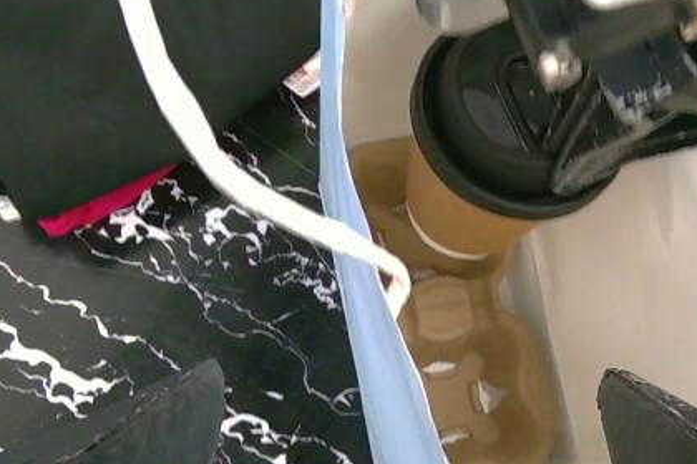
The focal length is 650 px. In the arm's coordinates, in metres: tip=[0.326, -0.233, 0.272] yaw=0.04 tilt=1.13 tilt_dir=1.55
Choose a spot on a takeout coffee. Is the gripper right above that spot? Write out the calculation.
Takeout coffee: at (462, 212)
Where the gripper would land: (358, 440)
Error right in the picture: about 0.030 m
Error up in the picture: about 0.084 m
Picture right, in the arm's axes = (cos(yaw), sin(yaw)) = (cos(0.04), sin(0.04)) = (0.999, 0.040)
Picture up, in the arm's axes = (-sin(yaw), cos(yaw)) = (-0.040, 0.999)
Move = error right * picture right + error up * picture up = 0.030 * (0.999, 0.040) + 0.084 * (-0.040, 0.999) = (0.027, 0.085) m
Goal = tip + move = (0.326, -0.233) + (0.027, 0.085) = (0.353, -0.148) m
Length of the move = sqrt(0.027^2 + 0.085^2) = 0.089 m
Lined up (within 0.02 m)? 0.089 >= 0.02, so no
